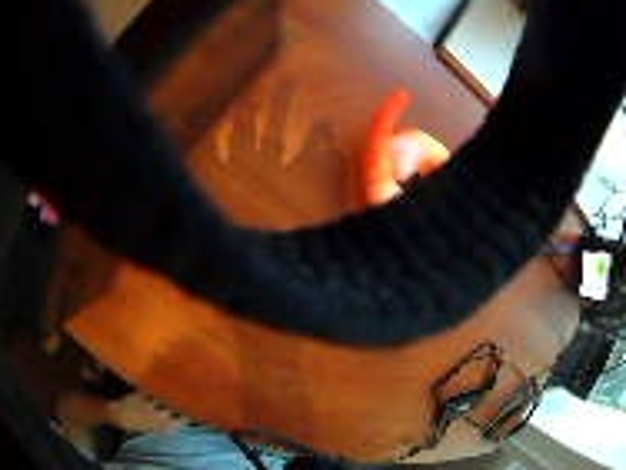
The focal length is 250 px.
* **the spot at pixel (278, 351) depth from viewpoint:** 300 millimetres
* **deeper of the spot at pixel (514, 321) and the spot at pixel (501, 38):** the spot at pixel (514, 321)
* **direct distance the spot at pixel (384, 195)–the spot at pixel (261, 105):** 152 millimetres
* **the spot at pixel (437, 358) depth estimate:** 347 millimetres
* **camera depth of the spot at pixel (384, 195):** 225 millimetres
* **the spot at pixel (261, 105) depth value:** 232 millimetres
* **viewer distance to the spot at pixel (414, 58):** 239 millimetres
